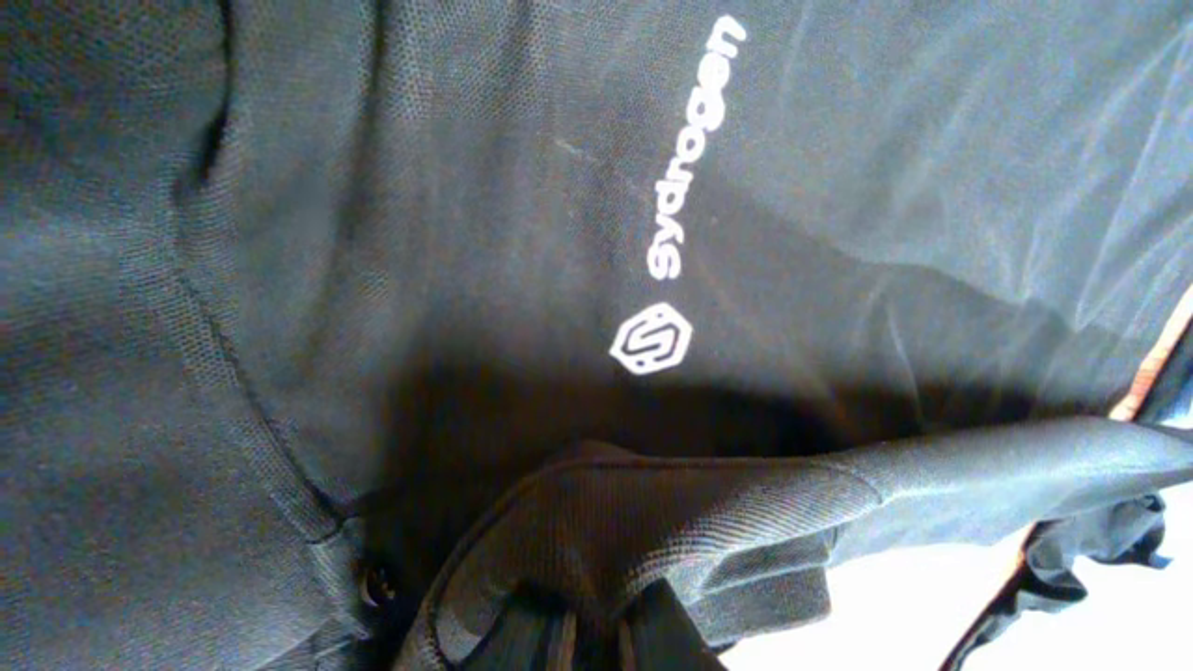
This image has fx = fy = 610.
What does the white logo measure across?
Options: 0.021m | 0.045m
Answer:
0.021m
